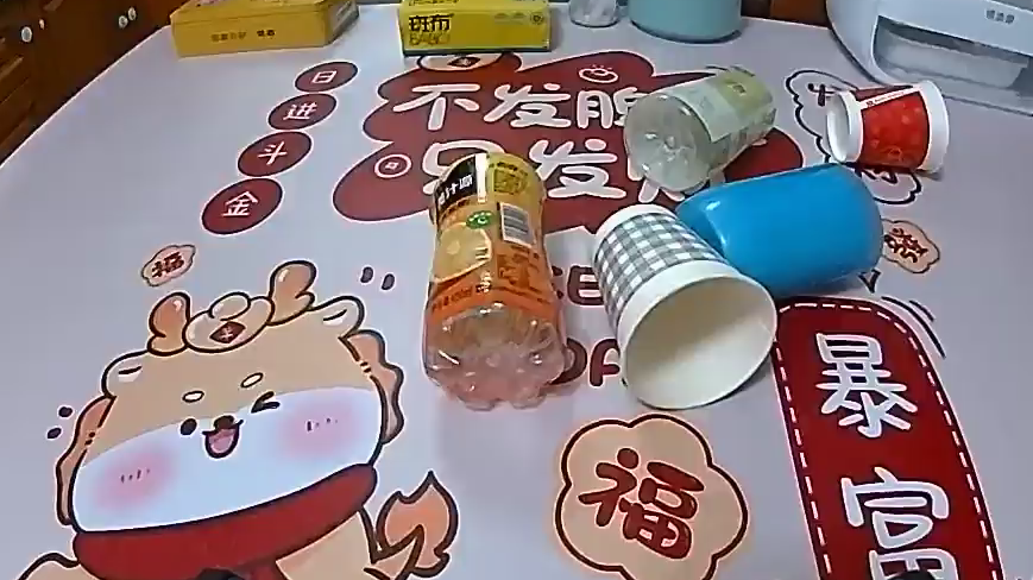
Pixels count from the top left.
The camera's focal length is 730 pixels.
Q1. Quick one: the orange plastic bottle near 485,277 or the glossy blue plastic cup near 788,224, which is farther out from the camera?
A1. That would be the glossy blue plastic cup.

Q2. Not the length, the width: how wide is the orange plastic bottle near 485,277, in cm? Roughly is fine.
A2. Roughly 5 centimetres.

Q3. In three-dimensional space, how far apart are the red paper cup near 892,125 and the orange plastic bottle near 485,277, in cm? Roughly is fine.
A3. ~34 centimetres

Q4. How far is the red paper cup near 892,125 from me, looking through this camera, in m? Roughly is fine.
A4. Its depth is about 0.46 metres.

